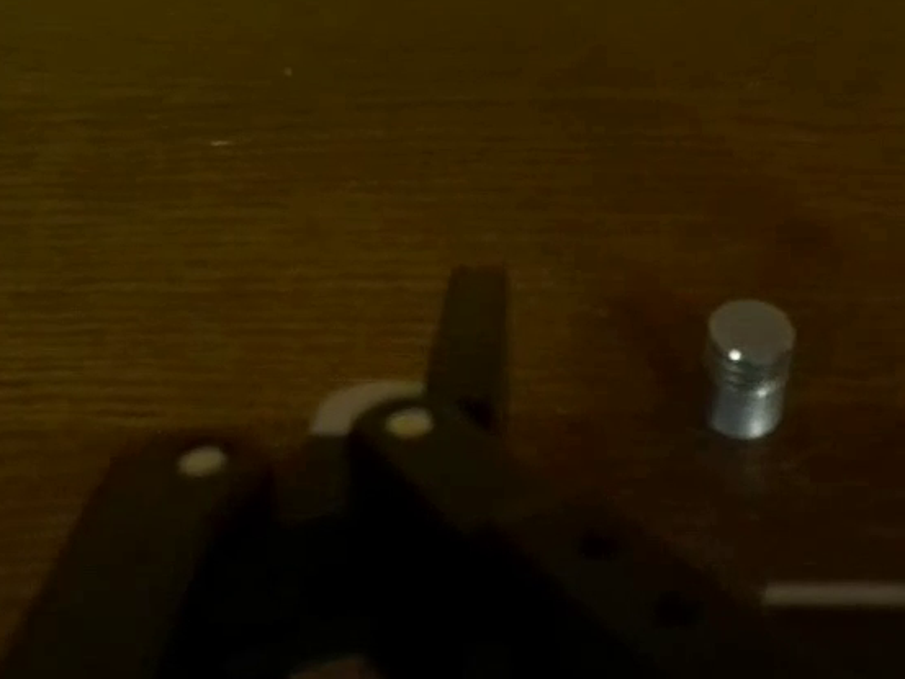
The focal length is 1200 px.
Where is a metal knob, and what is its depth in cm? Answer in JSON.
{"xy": [745, 372], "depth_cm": 16.5}
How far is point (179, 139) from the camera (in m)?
0.228
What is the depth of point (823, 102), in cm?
23.8
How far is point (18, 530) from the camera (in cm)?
15.9
